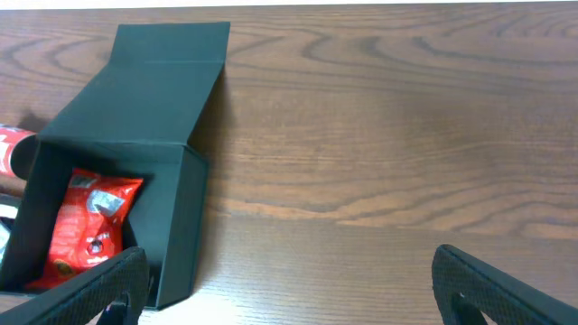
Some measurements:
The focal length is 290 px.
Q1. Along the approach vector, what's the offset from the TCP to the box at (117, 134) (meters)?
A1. 0.268 m

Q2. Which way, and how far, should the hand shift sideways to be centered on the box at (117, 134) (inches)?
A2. left: 8.3 in

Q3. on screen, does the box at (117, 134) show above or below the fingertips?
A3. above

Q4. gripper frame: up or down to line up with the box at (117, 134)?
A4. down

